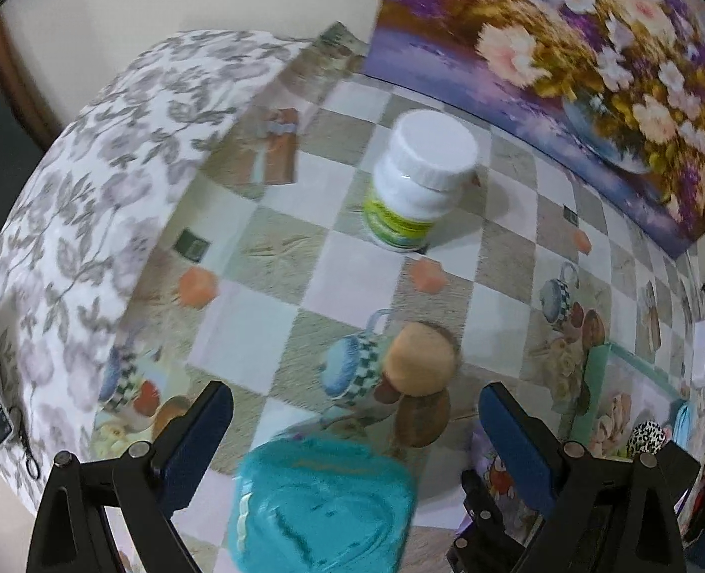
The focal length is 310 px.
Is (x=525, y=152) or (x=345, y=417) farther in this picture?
(x=525, y=152)

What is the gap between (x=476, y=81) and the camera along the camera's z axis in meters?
0.274

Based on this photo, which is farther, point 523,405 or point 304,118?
point 304,118

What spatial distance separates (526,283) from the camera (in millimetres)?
248

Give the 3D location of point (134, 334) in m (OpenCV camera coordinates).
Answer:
(-0.156, 0.032, 0.177)

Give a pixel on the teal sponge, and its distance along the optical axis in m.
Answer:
[323,514], 0.101 m

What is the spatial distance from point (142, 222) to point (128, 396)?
15.0cm

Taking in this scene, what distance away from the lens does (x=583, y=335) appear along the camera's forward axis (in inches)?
9.46

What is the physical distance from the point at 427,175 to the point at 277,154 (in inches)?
6.17

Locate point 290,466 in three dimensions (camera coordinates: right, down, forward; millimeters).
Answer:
(-26, 74, 109)

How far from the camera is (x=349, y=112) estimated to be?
28.5cm

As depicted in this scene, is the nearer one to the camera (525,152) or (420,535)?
(420,535)

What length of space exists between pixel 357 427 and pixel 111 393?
18.3 centimetres

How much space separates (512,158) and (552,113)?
87 mm

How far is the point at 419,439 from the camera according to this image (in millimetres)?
199

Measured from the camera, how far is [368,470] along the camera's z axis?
0.371 feet

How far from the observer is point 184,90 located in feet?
0.916

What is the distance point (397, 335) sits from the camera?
0.221 metres
